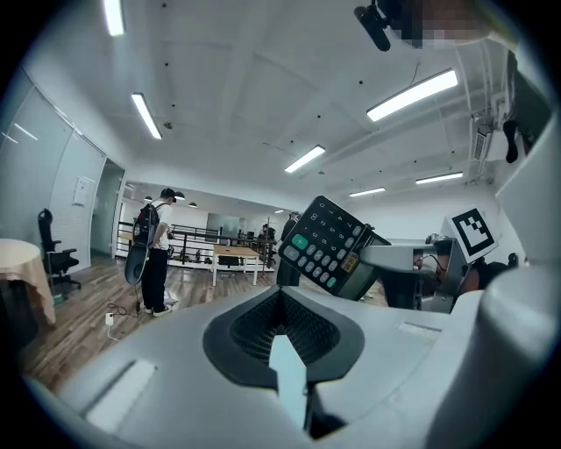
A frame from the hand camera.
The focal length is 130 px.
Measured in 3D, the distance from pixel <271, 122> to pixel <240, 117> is 0.68 m.
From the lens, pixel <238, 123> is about 2.55 m away.
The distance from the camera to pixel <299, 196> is 4.67 m.
